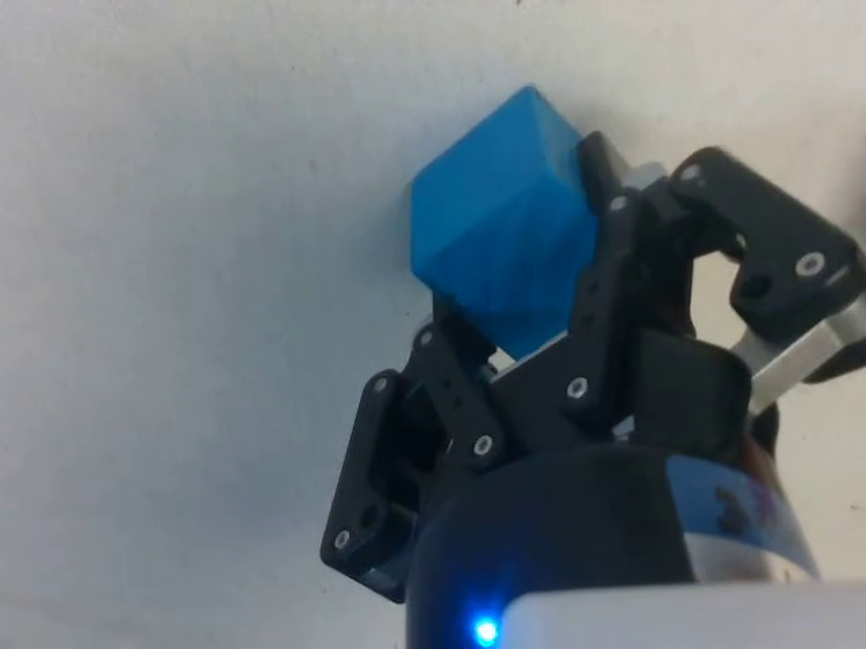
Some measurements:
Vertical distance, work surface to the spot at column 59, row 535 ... 0.0 cm
